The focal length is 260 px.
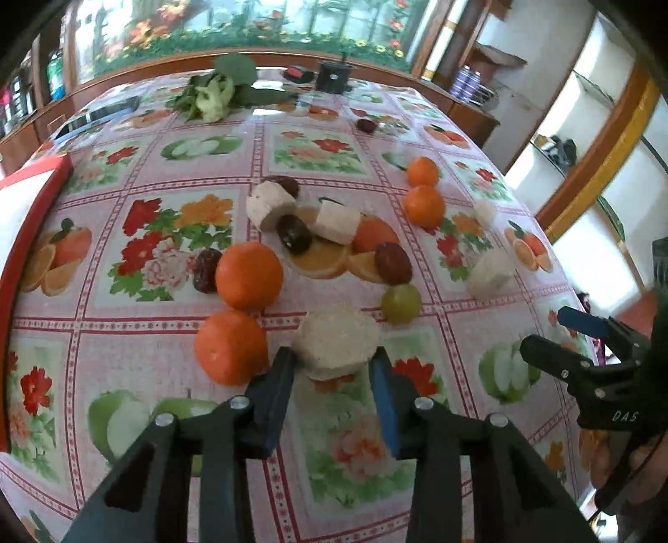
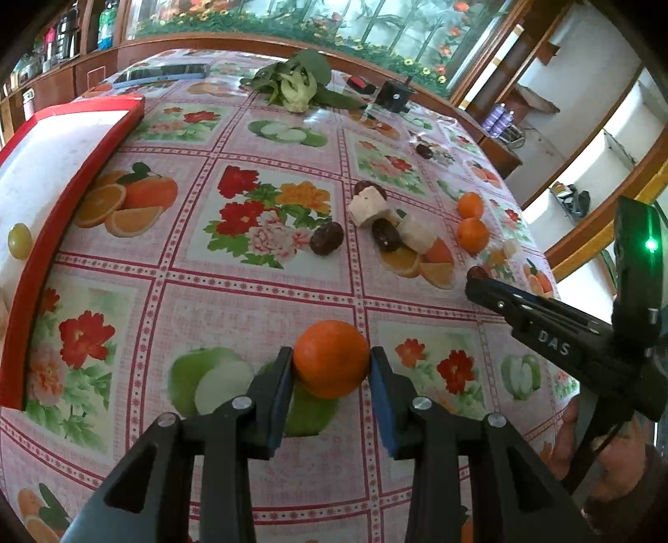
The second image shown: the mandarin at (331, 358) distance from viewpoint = 10 centimeters
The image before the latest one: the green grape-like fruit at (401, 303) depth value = 14 centimeters
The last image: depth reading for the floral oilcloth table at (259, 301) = 14 centimeters
